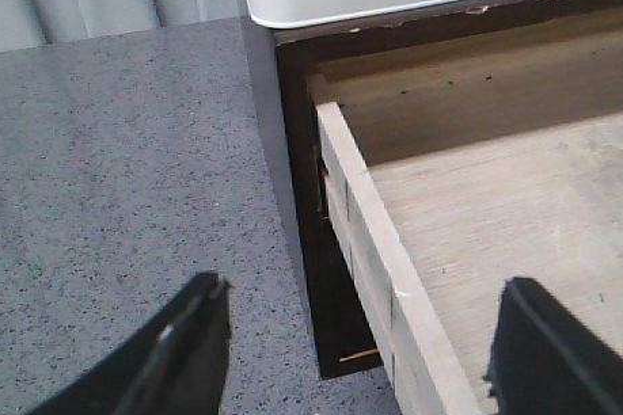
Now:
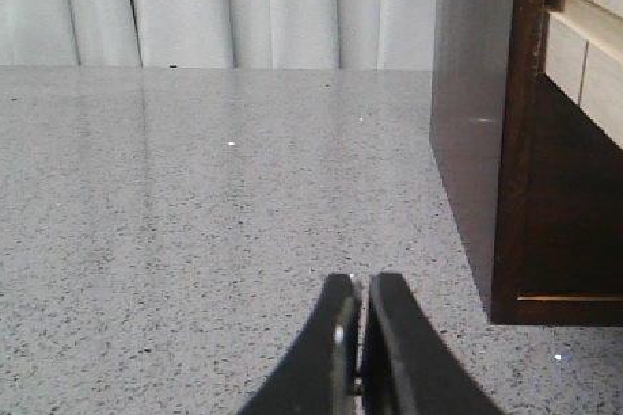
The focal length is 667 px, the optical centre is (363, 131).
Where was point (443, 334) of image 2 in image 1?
[285, 402]
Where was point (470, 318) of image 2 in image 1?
[305, 376]
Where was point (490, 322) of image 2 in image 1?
[321, 377]
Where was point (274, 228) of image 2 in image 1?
[127, 301]
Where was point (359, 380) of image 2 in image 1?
on the gripper
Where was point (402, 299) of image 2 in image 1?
on the gripper
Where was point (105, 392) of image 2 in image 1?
out of view
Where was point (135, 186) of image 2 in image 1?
out of view
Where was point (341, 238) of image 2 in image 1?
hidden
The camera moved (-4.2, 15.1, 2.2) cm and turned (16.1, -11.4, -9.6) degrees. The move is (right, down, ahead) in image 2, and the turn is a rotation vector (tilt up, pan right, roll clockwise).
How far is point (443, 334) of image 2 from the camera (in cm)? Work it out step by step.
Same point in image 1: (285, 402)
Lens distortion: small
Corrected for the turn = (285, 402) rotated by (-16.1, 11.4, 9.6) degrees = (348, 641)
Disparity in y = 641 - 334 = 307 px
Pixels from centre = 641 - 131 = 510 px
Depth = (focal length * move down - pixels from centre * move ahead) / disparity = (667 * 15.1 - 510 * 2.2) / 307 = (10071.7 - 1122) / 307 = 8949.7 / 307 = 29.2 cm
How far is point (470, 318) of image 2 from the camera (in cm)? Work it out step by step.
Same point in image 1: (305, 376)
Lens distortion: small
Corrected for the turn = (305, 376) rotated by (-16.1, 11.4, 9.6) degrees = (376, 614)
Disparity in y = 614 - 318 = 296 px
Pixels from centre = 614 - 131 = 483 px
Depth = (focal length * move down - pixels from centre * move ahead) / disparity = (667 * 15.1 - 483 * 2.2) / 296 = (10071.7 - 1062.6) / 296 = 9009.1 / 296 = 30.4 cm
